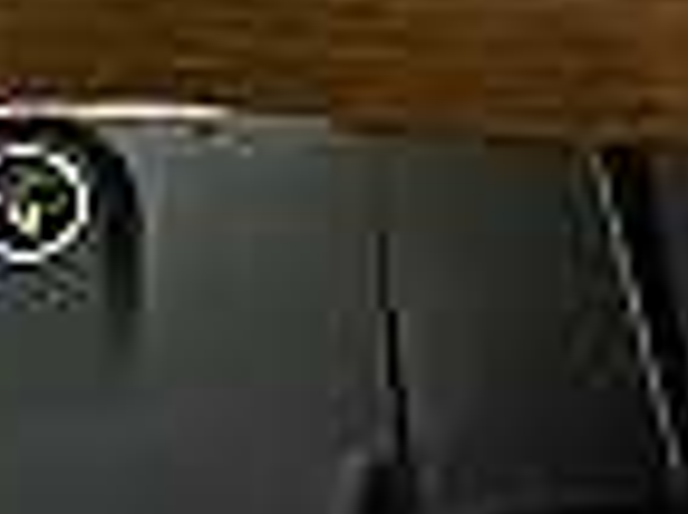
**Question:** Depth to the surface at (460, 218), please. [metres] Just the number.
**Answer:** 0.567

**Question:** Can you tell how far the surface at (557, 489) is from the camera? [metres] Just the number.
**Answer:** 0.509

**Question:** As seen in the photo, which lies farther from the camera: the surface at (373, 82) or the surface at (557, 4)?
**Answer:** surface at (557, 4)

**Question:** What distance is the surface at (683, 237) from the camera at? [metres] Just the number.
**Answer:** 0.548

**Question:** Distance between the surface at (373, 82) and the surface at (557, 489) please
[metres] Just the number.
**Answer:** 0.332

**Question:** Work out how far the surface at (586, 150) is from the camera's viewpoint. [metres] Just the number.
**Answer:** 0.618

